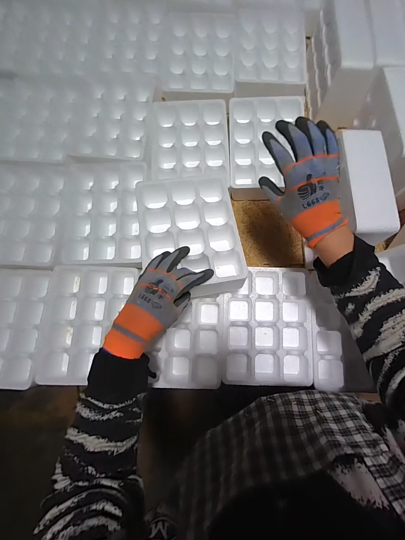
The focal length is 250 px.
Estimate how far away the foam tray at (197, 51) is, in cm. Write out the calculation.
Edge pixels: (197, 12), (197, 98)
True size: about 22.9 cm
Size in the image = 98 - 12 = 86 px
Distance from the camera = focal length * true size / size in the image = 250 * 22.9 / 86 = 66.6 cm
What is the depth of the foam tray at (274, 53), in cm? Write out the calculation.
Edge pixels: (270, 10), (270, 96)
True size: about 23.2 cm
Size in the image = 96 - 10 = 86 px
Distance from the camera = focal length * true size / size in the image = 250 * 23.2 / 86 = 67.4 cm
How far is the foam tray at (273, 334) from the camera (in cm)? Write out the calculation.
Edge pixels: (267, 268), (267, 385)
True size: about 26.3 cm
Size in the image = 385 - 268 = 117 px
Distance from the camera = focal length * true size / size in the image = 250 * 26.3 / 117 = 56.2 cm
